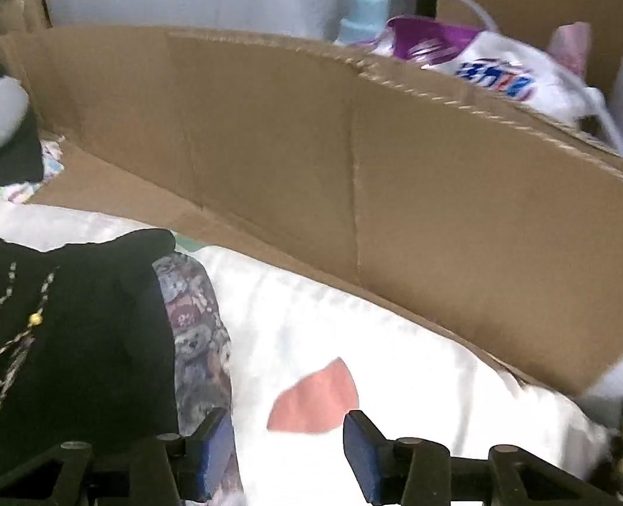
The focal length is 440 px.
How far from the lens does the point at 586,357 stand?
286 millimetres

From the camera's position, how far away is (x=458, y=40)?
288 millimetres

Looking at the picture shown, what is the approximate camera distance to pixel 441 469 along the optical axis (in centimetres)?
7.6

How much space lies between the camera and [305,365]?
333mm

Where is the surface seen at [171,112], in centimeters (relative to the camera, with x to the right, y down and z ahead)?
(-14.8, -15.5, 44.1)

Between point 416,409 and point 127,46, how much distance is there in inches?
18.21

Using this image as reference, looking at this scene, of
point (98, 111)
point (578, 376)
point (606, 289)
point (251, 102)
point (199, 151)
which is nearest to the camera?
point (606, 289)

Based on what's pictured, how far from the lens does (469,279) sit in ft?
1.062

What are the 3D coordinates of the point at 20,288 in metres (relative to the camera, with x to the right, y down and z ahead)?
(-0.282, 0.025, 0.357)

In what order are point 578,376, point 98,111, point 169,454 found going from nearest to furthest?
point 169,454
point 578,376
point 98,111

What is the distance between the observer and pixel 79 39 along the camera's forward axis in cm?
46.1

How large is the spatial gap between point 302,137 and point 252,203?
0.116 m

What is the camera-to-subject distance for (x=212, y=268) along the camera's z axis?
0.408 metres

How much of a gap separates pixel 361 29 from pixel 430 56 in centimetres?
8.9

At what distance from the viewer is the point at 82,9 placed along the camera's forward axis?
0.472 m

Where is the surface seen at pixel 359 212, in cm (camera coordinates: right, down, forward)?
(3.9, -3.4, 35.8)

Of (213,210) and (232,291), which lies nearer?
(232,291)

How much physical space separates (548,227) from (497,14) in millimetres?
369

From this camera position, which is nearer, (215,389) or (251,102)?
(215,389)

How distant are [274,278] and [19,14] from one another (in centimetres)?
57.1

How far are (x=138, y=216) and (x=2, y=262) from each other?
0.173m

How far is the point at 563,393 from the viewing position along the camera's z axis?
0.321 metres

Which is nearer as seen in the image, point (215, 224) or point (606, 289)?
point (606, 289)
